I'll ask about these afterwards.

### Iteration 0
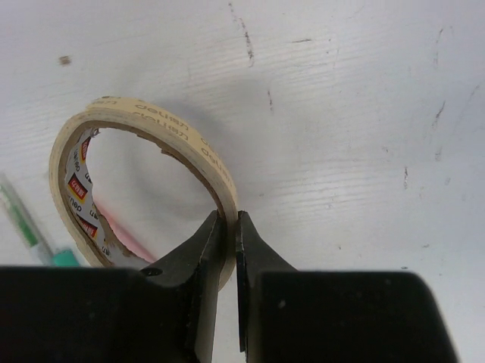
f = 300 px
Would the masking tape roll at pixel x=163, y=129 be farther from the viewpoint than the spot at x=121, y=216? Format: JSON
{"value": false}
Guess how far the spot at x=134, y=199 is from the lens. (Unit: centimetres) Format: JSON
{"value_cm": 20.3}

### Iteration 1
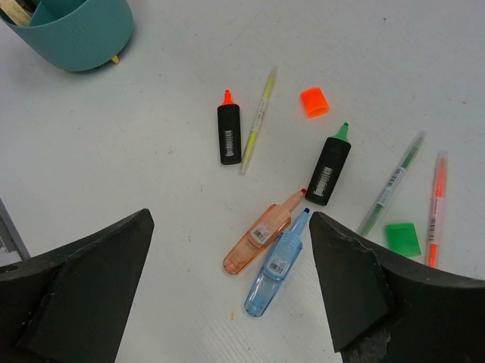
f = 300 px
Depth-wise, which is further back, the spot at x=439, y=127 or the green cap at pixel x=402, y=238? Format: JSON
{"value": "spot at x=439, y=127"}
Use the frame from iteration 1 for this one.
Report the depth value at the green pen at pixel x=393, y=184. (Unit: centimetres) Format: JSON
{"value_cm": 30.7}
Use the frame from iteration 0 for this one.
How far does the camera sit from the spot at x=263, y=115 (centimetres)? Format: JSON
{"value_cm": 18.8}

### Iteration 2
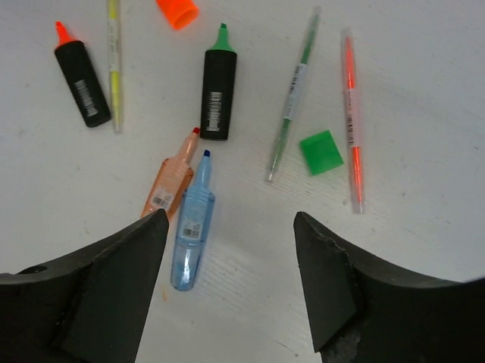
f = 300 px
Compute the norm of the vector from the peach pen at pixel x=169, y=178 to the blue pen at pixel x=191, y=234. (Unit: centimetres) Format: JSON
{"value_cm": 4.9}
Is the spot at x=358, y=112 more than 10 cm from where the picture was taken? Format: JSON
{"value": true}

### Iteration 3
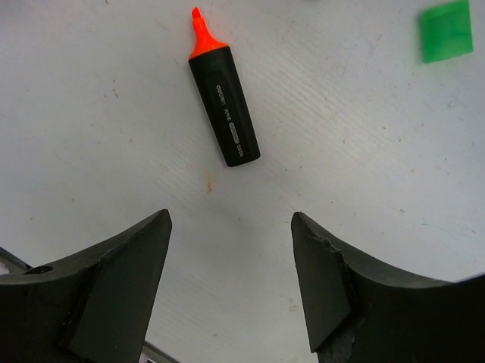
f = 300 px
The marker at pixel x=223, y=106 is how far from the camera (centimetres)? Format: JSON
{"value_cm": 18.8}
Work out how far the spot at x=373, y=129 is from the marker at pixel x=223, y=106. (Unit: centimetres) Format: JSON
{"value_cm": 10.3}
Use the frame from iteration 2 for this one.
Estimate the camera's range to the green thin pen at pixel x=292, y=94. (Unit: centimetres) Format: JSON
{"value_cm": 24.6}
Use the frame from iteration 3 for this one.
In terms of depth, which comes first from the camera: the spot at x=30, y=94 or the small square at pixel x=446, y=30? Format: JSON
{"value": "small square at pixel x=446, y=30"}
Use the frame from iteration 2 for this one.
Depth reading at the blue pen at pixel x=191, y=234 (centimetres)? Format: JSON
{"value_cm": 24.0}
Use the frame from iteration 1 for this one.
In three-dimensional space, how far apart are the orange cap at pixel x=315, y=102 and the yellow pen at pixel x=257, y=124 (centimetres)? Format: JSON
{"value_cm": 7.2}
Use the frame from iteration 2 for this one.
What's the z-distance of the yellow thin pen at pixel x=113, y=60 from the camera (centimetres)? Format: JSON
{"value_cm": 25.9}
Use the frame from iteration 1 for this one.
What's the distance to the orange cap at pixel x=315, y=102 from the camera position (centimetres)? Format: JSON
{"value_cm": 34.5}
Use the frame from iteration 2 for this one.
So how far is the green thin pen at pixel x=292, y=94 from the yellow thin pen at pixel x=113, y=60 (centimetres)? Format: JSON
{"value_cm": 15.8}
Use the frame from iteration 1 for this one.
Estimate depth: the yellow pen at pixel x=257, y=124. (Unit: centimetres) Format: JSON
{"value_cm": 35.1}
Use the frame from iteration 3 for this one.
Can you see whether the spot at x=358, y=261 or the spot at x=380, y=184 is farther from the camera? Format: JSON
{"value": "spot at x=380, y=184"}
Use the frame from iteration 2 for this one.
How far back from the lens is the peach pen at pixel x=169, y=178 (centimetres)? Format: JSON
{"value_cm": 24.5}
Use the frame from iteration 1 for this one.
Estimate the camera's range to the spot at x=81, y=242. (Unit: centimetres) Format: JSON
{"value_cm": 10.0}
